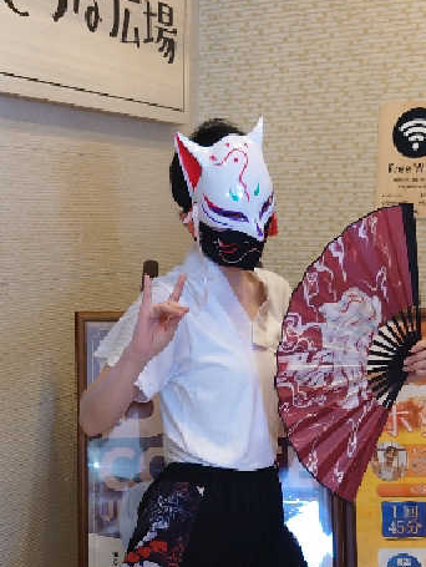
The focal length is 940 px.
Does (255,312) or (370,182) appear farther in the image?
(370,182)

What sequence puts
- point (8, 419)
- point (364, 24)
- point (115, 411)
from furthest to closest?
1. point (364, 24)
2. point (8, 419)
3. point (115, 411)

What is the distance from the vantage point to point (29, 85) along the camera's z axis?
2063 millimetres

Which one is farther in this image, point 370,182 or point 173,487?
point 370,182

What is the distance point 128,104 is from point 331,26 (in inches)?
24.1

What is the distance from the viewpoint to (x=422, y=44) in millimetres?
2546

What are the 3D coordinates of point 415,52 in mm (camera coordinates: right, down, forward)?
(516, -582, 2552)

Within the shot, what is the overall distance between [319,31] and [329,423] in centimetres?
126

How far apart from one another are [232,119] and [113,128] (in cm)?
46

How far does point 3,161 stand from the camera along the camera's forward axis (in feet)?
6.79

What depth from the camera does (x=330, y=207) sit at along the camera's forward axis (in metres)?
2.67

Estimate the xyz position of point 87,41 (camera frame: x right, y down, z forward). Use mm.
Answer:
(-291, -549, 2242)

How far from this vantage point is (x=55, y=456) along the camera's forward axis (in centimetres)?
225

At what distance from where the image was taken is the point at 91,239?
2371 millimetres

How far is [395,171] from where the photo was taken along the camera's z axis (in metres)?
2.58

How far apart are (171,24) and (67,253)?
2.34ft

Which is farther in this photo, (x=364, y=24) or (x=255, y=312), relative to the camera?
(x=364, y=24)

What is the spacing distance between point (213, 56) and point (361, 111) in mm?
477

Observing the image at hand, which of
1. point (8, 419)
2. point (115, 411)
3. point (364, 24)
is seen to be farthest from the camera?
point (364, 24)

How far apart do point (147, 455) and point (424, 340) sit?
0.69 metres

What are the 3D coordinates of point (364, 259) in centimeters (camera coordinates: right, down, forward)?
(28, -4, 178)

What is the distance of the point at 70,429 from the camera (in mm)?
2284

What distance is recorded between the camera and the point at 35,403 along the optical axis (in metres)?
2.17
